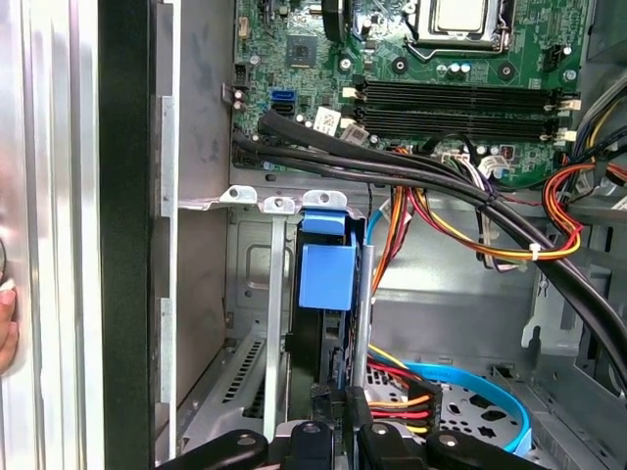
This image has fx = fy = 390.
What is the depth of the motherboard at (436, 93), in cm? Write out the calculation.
Real size ≈ 24.1 cm
Edges: (233, 93), (576, 93)
Size in pixels = 576 - 233 = 343 px
Depth = focal length · real size / size in pixels = 390 · 24.1 / 343 = 27.4 cm
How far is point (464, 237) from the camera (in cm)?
22.0
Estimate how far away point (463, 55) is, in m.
0.28
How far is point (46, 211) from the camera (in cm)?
33.3
